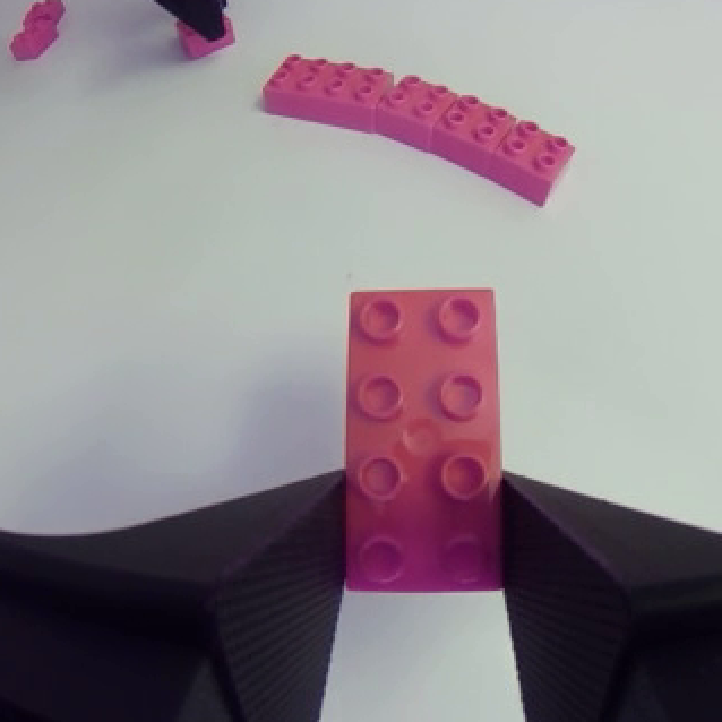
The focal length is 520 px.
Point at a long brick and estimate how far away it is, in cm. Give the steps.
Position in the image: (426, 437)
Opposite edges: (423, 290), (423, 591)
Apparent size = 591 - 290 = 301 px
Real size: about 6.6 cm
Depth = focal length * real size / apparent size = 520 * 6.6 / 301 = 11.4 cm
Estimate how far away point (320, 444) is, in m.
0.187
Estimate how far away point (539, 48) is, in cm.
29.6
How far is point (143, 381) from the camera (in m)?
0.189
